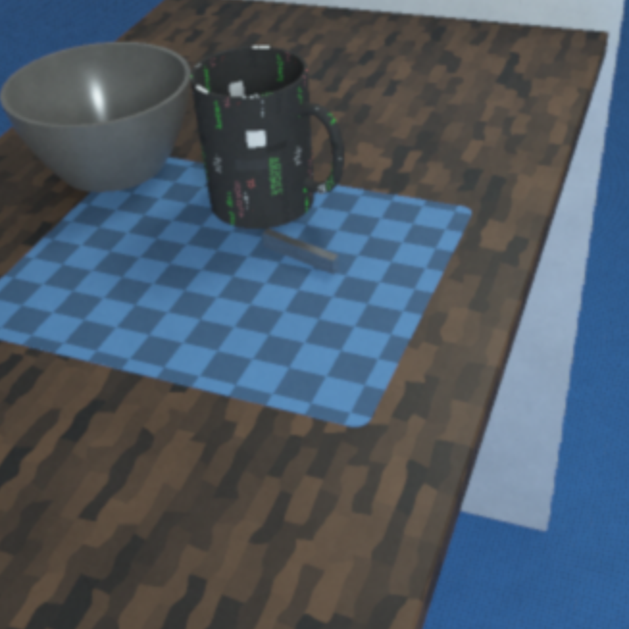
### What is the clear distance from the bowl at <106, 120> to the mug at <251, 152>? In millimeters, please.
32

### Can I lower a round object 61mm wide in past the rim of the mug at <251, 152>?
Yes.

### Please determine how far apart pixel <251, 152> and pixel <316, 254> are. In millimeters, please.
97

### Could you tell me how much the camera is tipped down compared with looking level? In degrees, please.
39

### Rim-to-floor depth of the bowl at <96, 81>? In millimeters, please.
79

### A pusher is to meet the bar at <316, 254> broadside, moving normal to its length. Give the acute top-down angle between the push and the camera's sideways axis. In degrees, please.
50

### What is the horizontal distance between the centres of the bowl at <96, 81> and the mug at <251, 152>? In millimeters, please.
163

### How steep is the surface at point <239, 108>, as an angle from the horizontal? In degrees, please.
89

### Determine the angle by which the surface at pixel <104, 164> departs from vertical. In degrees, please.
24

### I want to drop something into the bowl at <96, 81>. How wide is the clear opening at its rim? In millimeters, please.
160

